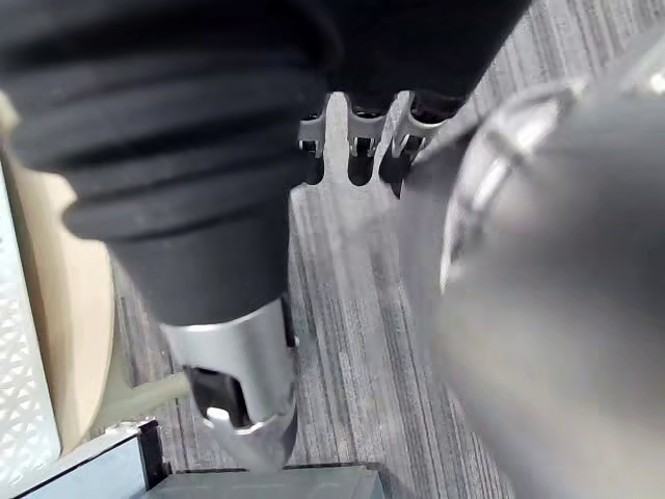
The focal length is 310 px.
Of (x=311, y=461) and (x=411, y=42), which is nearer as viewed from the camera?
(x=411, y=42)

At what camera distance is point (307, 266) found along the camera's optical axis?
0.65m

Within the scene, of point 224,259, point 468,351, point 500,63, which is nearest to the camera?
point 224,259

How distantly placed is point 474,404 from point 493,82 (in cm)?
65.3

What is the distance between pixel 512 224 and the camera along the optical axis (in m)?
0.07

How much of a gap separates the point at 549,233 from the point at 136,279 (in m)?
0.08

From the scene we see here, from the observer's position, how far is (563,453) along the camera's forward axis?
0.06 m

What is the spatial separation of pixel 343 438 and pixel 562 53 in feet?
2.62

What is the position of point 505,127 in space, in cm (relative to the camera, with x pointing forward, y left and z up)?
(9.7, -5.6, 4.1)

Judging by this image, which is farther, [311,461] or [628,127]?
[311,461]

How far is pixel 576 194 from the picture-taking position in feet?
0.22

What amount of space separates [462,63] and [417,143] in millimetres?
73

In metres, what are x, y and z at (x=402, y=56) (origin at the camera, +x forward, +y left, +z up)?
(0.068, -0.017, 0.044)

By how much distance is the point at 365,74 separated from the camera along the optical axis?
2.79 inches

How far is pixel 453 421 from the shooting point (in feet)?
1.86

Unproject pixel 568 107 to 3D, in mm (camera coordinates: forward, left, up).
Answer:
(95, -74, 47)

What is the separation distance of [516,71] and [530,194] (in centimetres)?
63.6

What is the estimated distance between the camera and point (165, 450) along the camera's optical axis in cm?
70.0

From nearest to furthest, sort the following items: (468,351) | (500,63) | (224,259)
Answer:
1. (224,259)
2. (468,351)
3. (500,63)

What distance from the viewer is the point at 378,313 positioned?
1.989 feet

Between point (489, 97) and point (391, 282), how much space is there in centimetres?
37.3

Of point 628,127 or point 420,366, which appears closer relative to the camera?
point 628,127

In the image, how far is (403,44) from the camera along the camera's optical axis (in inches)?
2.53
